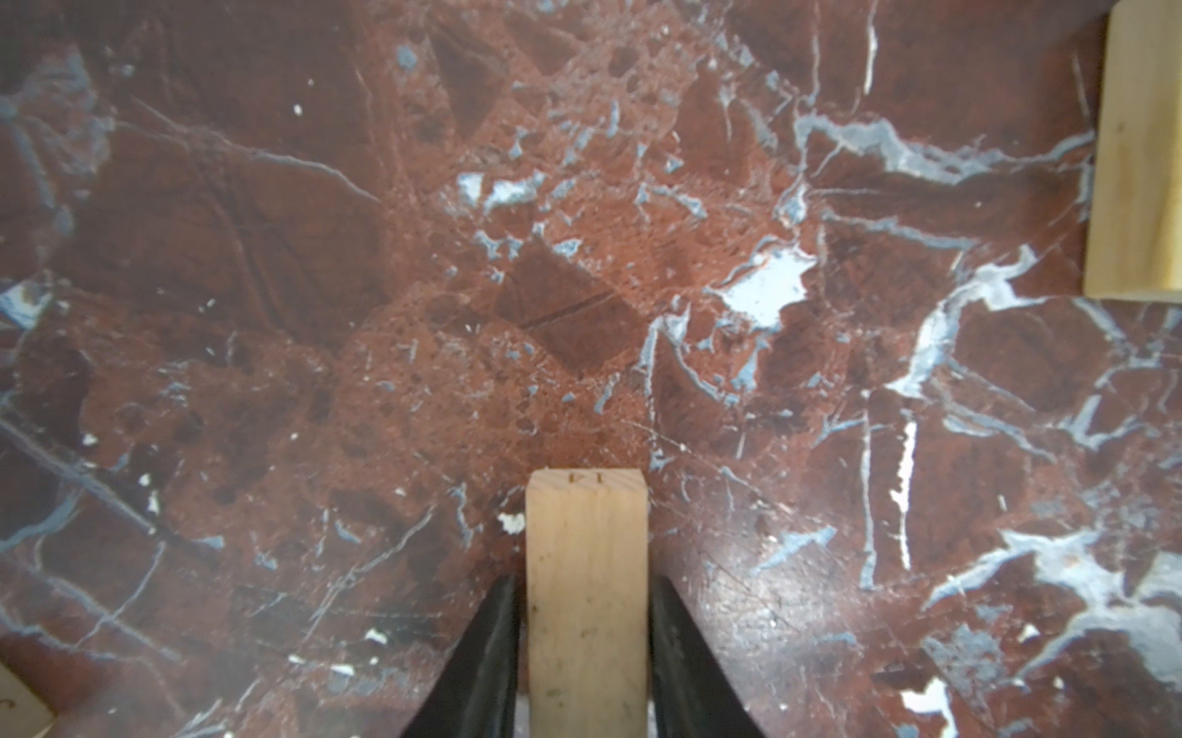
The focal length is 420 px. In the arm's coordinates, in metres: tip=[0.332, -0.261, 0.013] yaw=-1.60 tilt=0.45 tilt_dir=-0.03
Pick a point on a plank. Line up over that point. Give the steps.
Plank: at (585, 531)
Going straight down, the gripper lands at: (585, 607)
Offset right in the picture ~ -0.001 m
Offset up in the picture ~ 0.020 m
Picture right, in the arm's axes = (cos(yaw), sin(yaw)) = (cos(-1.60), sin(-1.60)) = (-0.029, -1.000)
Picture up, in the arm's axes = (-sin(yaw), cos(yaw)) = (1.000, -0.029)
Move = offset right * picture right + offset up * picture up = -0.001 * (-0.029, -1.000) + 0.020 * (1.000, -0.029) = (0.020, 0.000) m
Goal = tip + move = (0.332, -0.261) + (0.020, 0.000) = (0.352, -0.261) m
Distance to move = sqrt(0.020**2 + 0.000**2) = 0.02000 m
Lined up to begin with (within 0.02 m)? 0.02000 >= 0.02, so no
